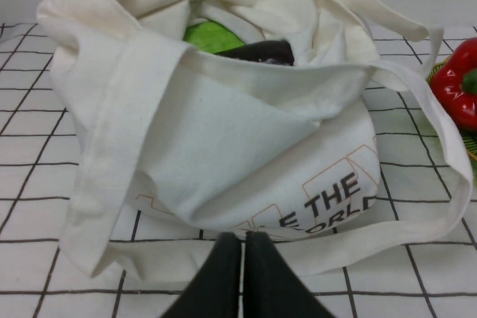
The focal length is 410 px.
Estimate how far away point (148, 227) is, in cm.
29.1
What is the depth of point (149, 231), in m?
0.288
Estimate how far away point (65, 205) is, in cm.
31.2
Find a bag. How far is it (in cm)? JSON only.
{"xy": [227, 142], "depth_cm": 19.2}
